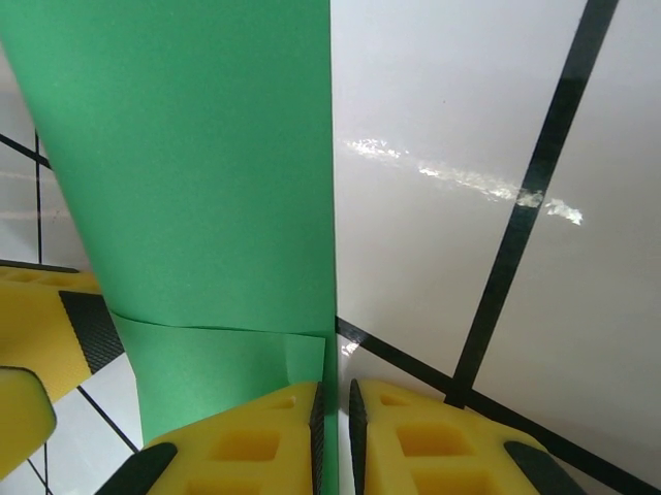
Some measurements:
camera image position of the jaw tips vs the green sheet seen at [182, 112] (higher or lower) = lower
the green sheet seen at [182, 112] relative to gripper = 0.041 m left, 0.057 m up and 0.045 m forward
